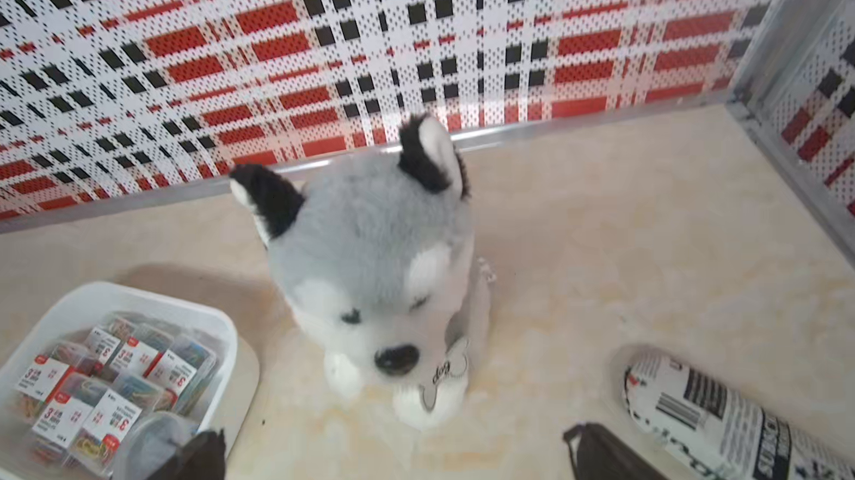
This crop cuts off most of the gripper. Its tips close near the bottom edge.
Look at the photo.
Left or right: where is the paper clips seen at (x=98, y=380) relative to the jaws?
From what I can see, left.
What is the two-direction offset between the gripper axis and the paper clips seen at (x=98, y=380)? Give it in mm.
Move the gripper 298 mm to the left and 181 mm down.
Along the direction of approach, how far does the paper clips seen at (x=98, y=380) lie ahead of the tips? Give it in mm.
Roughly 204 mm.
